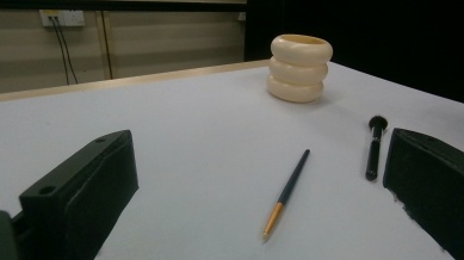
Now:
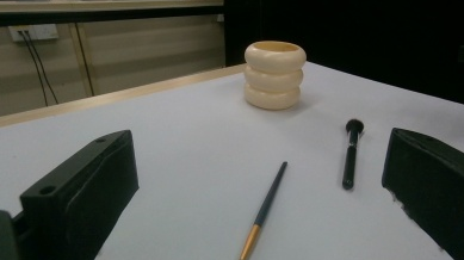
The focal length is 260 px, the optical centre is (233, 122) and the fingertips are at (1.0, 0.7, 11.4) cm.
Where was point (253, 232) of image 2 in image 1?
[277, 209]
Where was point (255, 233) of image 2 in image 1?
[279, 209]
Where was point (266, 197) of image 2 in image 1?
[289, 180]
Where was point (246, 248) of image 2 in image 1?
[270, 223]
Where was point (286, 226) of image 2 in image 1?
[309, 208]
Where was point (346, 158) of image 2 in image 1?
[369, 151]
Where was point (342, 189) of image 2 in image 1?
[366, 179]
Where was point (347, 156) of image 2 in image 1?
[371, 150]
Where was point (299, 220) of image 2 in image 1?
[322, 204]
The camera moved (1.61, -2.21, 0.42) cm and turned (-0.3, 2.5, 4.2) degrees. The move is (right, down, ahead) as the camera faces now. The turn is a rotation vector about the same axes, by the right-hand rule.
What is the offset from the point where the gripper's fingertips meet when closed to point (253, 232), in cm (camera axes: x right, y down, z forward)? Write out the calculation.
In image 1: (277, 209)
Lens distortion: small
Without the rotation = (277, 209) rotated by (0.3, -2.5, -4.2) degrees = (271, 204)
Disparity in y = 204 − 232 = -28 px
Pixels from centre = 204 − 122 = 82 px
Depth = (focal length × move down − pixels from centre × move ahead) / disparity = (260 × (-2.21) − 82 × 0.42) / (-28) = (-574.6 − 34.44) / (-28) = -609.04 / (-28) = 21.8 cm
Right of the camera ≈ 1.7 cm
Down from the camera ≈ 9.4 cm
Offset = (right, down, depth) − fingertips = (1.7, 9.4, 21.8) − (1.0, 0.7, 11.4) = (0.7, 8.7, 10.4) cm
Between the fingers? no
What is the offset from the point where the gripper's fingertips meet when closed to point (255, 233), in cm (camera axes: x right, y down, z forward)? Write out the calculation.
In image 1: (279, 209)
Lens distortion: small
Without the rotation = (279, 209) rotated by (0.3, -2.5, -4.2) degrees = (273, 204)
Disparity in y = 204 − 233 = -29 px
Pixels from centre = 204 − 122 = 82 px
Depth = (focal length × move down − pixels from centre × move ahead) / disparity = (260 × (-2.21) − 82 × 0.42) / (-29) = (-574.6 − 34.44) / (-29) = -609.04 / (-29) = 21.0 cm
Right of the camera = (x − centre x) × depth / focal length = (255 − 233) × 21.0 / 260 = 1.8 cm
Down from the camera = (y − centre y) × depth / focal length = (233 − 122) × 21.0 / 260 = 9.0 cm
Offset = (right, down, depth) − fingertips = (1.8, 9.0, 21.0) − (1.0, 0.7, 11.4) = (0.8, 8.3, 9.6) cm
Between the fingers? no
